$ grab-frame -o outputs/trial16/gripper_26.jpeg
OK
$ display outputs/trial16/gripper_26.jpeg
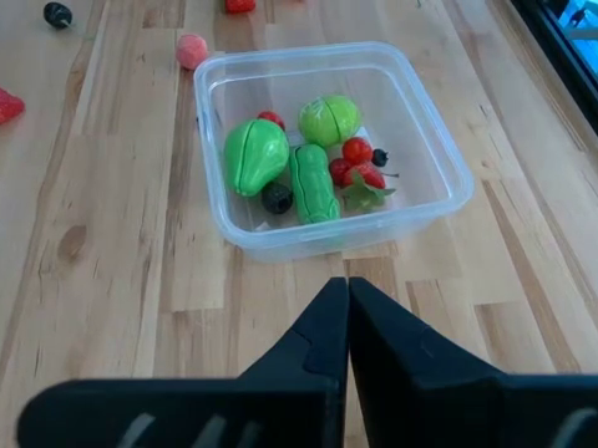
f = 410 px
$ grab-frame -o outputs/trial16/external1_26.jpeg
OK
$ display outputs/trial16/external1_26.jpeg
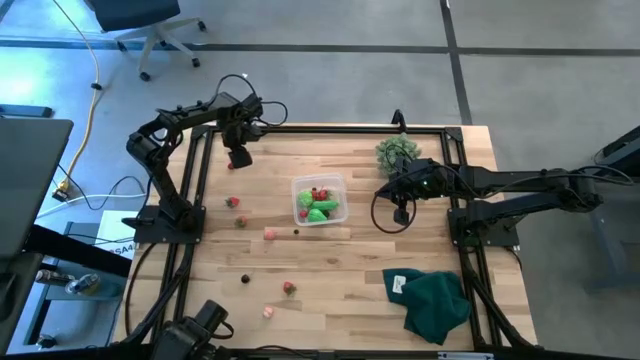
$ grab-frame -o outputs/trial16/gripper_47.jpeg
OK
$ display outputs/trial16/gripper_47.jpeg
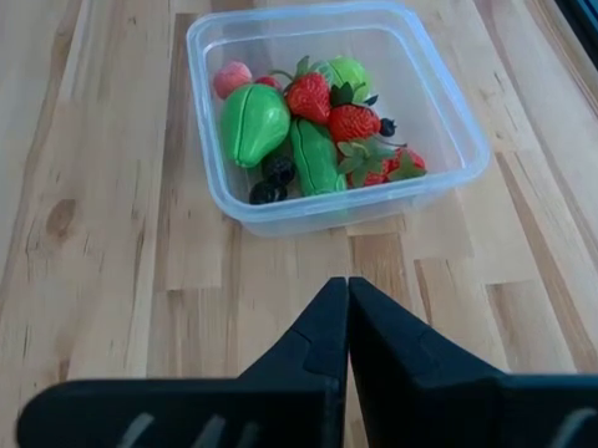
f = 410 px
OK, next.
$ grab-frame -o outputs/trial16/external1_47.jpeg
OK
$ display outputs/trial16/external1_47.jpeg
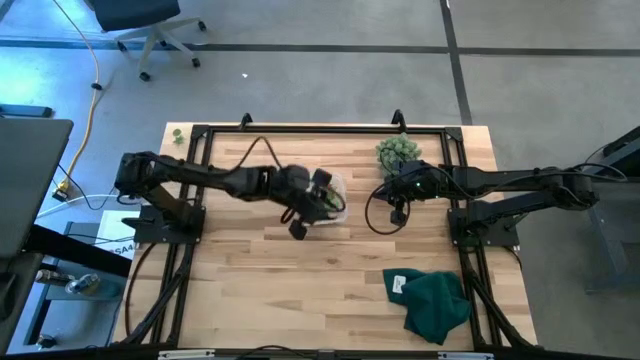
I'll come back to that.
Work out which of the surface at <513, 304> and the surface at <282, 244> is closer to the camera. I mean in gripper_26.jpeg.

The surface at <282, 244>.

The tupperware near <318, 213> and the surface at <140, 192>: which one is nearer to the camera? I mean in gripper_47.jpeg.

The tupperware near <318, 213>.

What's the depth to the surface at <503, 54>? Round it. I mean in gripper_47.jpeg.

39 cm.

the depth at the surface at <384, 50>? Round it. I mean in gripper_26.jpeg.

34 cm.

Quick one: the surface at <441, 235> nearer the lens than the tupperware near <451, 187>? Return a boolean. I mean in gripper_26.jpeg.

False

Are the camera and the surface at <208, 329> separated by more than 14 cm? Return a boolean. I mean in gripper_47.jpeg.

True

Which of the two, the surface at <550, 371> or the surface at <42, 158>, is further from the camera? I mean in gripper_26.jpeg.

The surface at <42, 158>.

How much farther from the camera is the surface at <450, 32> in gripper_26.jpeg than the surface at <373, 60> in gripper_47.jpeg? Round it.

14 cm.

